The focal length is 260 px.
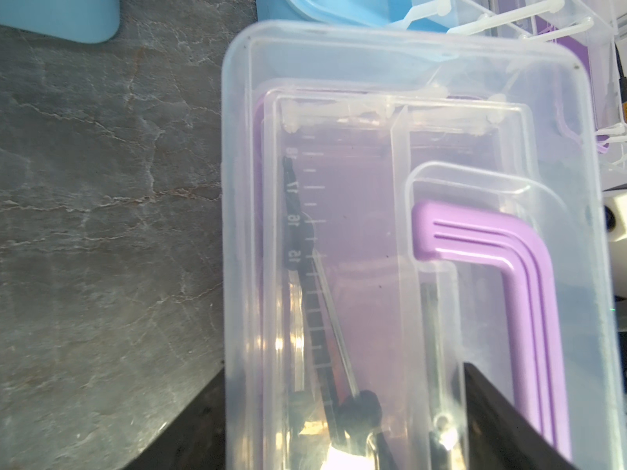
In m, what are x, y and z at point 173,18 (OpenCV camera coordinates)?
(-0.096, -0.141, 0.192)

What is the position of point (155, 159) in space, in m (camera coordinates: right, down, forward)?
(-0.101, -0.045, 0.181)

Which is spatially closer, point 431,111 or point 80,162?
point 431,111

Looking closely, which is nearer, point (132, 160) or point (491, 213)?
point (491, 213)

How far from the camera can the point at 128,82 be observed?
0.586 ft

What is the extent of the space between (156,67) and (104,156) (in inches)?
2.57

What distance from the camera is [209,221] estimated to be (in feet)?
0.62

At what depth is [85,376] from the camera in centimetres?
16.0

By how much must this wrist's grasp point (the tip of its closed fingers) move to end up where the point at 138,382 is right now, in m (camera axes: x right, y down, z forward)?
(-0.113, 0.032, 0.073)

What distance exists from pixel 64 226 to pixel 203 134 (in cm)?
9.3

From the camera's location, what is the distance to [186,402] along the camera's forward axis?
0.18 m

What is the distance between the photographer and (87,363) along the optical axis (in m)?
0.16

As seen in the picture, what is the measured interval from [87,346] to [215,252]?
0.08 metres

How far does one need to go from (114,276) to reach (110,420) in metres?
0.07

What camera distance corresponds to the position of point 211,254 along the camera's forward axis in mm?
189

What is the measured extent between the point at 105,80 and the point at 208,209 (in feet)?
0.30

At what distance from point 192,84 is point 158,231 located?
0.10 metres

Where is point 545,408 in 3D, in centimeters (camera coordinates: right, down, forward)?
(8.2, 5.8, 8.6)

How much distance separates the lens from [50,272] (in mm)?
158

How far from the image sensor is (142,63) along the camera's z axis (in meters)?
0.18

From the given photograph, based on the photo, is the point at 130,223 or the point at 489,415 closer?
the point at 489,415

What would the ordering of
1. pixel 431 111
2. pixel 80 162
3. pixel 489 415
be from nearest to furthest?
pixel 489 415, pixel 431 111, pixel 80 162

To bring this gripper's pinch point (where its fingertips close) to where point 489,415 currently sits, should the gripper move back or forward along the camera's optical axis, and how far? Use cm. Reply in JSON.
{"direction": "back", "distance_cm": 2.8}

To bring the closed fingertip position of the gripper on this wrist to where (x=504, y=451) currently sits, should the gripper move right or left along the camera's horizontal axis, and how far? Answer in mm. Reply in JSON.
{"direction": "right", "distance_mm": 37}

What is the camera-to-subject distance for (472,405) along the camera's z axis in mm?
75

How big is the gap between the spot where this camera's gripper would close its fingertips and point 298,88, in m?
0.10

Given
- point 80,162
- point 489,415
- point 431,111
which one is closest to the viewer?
point 489,415
